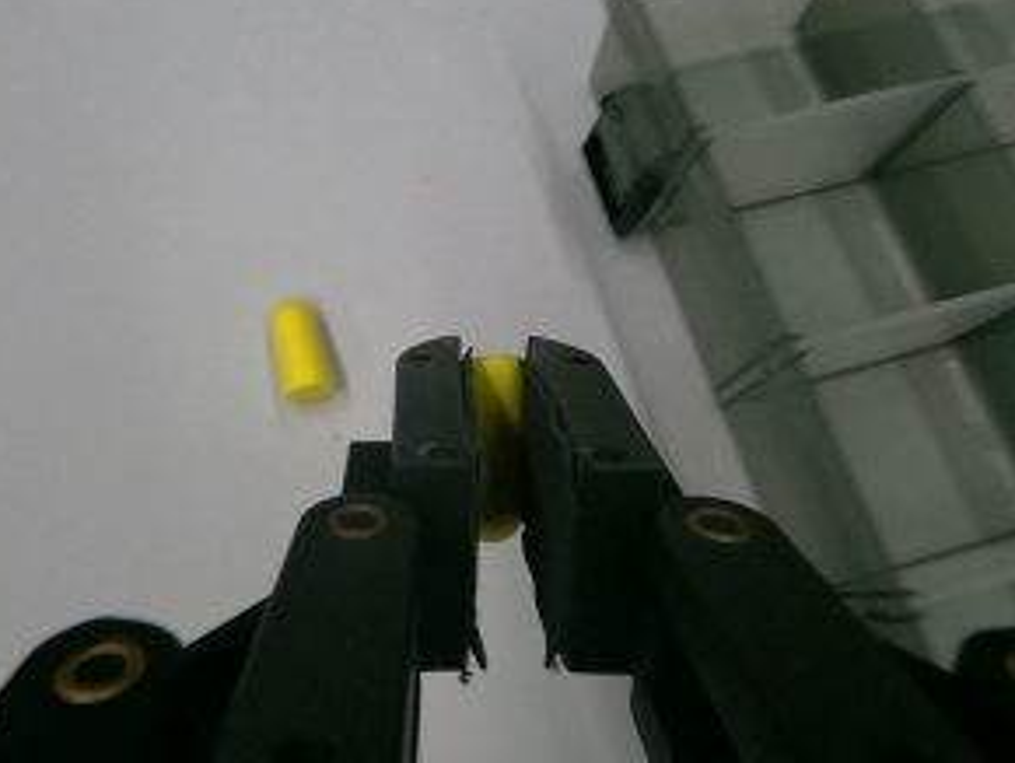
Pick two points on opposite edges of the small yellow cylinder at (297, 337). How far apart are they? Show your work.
Real size ≈ 2.5 cm
Edges: (288, 301), (313, 400)
Apparent size = √((313 - 288)² + (400 - 301)²) = 102 px
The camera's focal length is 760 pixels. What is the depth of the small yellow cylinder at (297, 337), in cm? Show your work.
Depth = focal length × real size / apparent size = 760 × 2.5 / 102 = 18.6 cm
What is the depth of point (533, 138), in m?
0.210
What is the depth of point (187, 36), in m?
0.221
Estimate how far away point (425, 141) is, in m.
0.209
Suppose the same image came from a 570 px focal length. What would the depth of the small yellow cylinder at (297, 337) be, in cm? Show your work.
Depth = focal length × real size / apparent size = 570 × 2.5 / 102 = 14.0 cm
